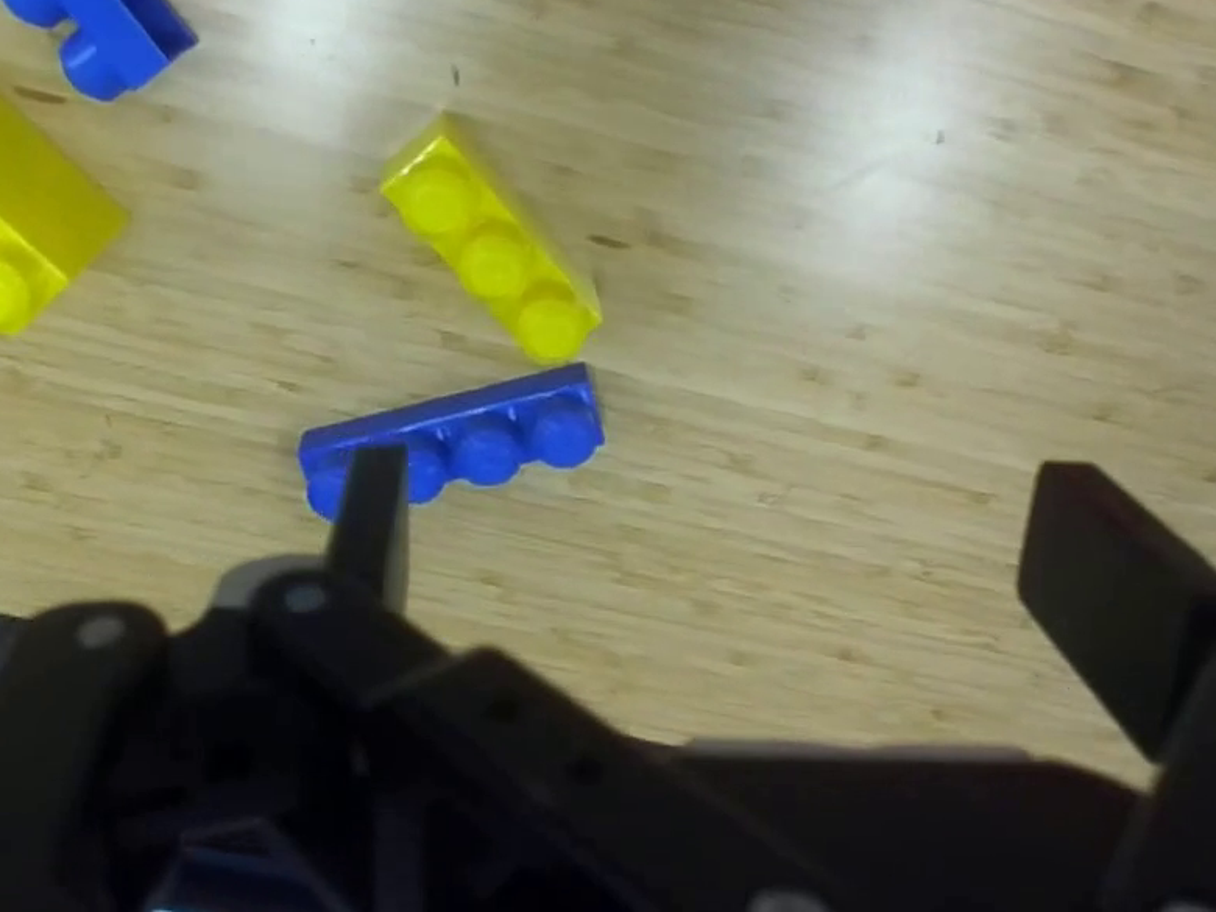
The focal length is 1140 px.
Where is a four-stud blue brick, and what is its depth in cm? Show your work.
Pixel: (476, 427)
Edges: (304, 480), (599, 408)
Size in the image = sqrt((599 - 304)**2 + (480 - 408)**2) = 304 px
Actual size ~ 12.2 cm
Depth = focal length * actual size / size in the image = 1140 * 12.2 / 304 = 45.8 cm
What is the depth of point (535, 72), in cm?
43.3
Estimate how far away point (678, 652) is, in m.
0.54
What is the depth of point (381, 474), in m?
0.14
